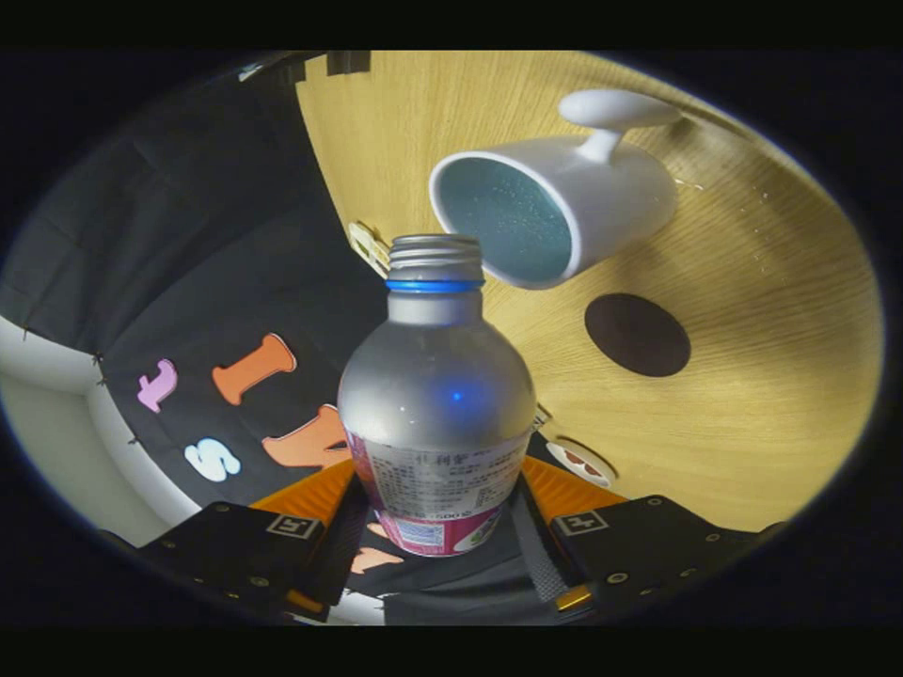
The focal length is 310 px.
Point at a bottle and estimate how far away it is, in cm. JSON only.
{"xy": [438, 396], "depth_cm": 7.6}
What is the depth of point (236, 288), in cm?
61.3
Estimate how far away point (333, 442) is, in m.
0.652
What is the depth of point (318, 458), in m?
0.644
